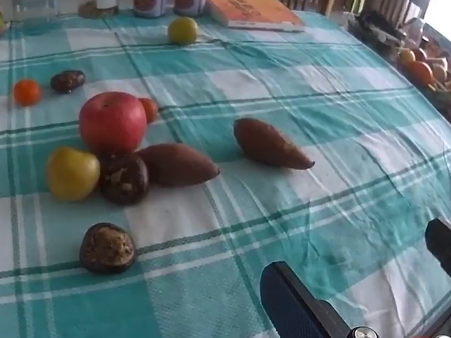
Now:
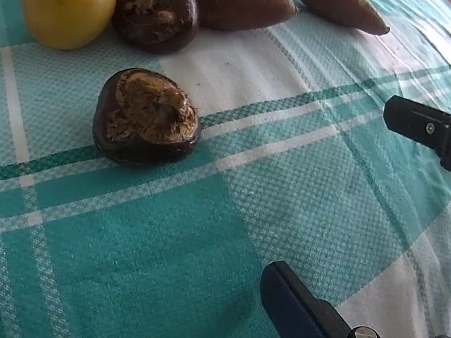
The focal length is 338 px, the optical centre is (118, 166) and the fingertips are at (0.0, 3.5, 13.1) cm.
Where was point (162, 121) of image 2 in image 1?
[111, 255]
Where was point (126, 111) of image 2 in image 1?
[95, 248]
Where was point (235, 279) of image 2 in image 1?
[144, 334]
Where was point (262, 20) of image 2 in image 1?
[194, 182]
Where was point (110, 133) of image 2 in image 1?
[86, 258]
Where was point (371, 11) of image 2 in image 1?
[295, 154]
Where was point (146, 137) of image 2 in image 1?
[104, 261]
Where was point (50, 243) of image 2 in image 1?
[55, 307]
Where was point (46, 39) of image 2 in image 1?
[60, 197]
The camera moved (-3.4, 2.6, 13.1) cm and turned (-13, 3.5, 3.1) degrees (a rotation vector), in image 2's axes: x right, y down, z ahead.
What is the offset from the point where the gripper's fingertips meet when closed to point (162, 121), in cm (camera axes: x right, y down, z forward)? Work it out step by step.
In image 1: (111, 255)
Lens distortion: small
Corrected for the turn = (111, 255) rotated by (13, -3.5, -3.1) degrees = (93, 177)
Parallax in x = 93 − 162 = -69 px
Pixels from centre = 93 − 118 = -25 px
Depth = (focal length × move right − pixels from centre × move ahead) / parallax = (338 × (-3.4) − (-25) × 13.1) / (-69) = (-1149.2 − (-327.5)) / (-69) = -821.7 / (-69) = 11.9 cm
Right of the camera = (x − centre x) × depth / focal length = (162 − 118) × 11.9 / 338 = 1.5 cm
Down from the camera = (y − centre y) × depth / focal length = (121 − 166) × 11.9 / 338 = -1.6 cm
Offset = (right, down, depth) − fingertips = (1.5, -1.6, 11.9) − (0.0, 3.5, 13.1) = (1.5, -5.1, -1.2) cm
Between the fingers? no
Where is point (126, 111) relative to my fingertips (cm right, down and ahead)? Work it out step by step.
In image 1: (95, 248)
Lens distortion: small
Corrected for the turn = (95, 248) rotated by (13, -3.5, -3.1) degrees = (77, 172)
Parallax in y = 172 − 111 = 61 px
Pixels from centre = 172 − 166 = 6 px
Depth = (focal length × move down − pixels from centre × move ahead) / parallax = (338 × 2.6 − 6 × 13.1) / 61 = (878.8 − 78.6) / 61 = 800.2 / 61 = 13.1 cm
Right of the camera = (x − centre x) × depth / focal length = (126 − 118) × 13.1 / 338 = 0.3 cm
Down from the camera = (y − centre y) × depth / focal length = (111 − 166) × 13.1 / 338 = -2.1 cm
Offset = (right, down, depth) − fingertips = (0.3, -2.1, 13.1) − (0.0, 3.5, 13.1) = (0.3, -5.6, 0.0) cm
Between the fingers? no
